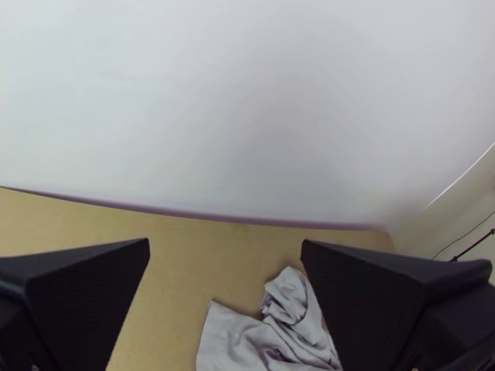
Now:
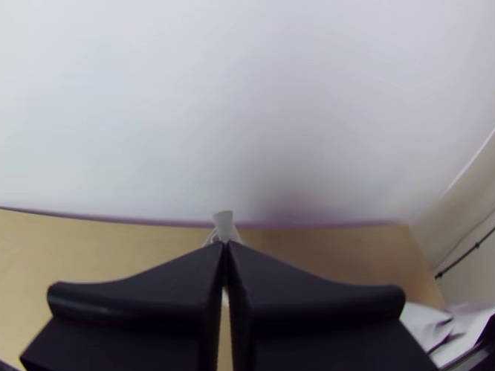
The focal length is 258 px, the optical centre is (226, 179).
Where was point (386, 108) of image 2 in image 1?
[377, 132]
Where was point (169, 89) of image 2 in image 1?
[192, 103]
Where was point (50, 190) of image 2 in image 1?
[69, 177]
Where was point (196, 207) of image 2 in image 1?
[200, 201]
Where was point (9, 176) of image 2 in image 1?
[30, 163]
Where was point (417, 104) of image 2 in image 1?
[407, 129]
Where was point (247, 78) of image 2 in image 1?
[260, 100]
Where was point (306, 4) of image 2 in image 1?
[321, 43]
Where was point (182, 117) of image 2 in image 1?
[200, 127]
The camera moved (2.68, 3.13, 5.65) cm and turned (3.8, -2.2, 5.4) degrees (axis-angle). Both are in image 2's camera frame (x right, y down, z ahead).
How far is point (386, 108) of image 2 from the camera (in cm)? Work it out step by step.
In image 1: (377, 132)
Lens distortion: too large to triangulate
Estimated depth ≈ 37.7 cm
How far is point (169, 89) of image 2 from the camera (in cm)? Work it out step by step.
In image 1: (192, 103)
Lens distortion: too large to triangulate
Estimated depth ≈ 28.8 cm
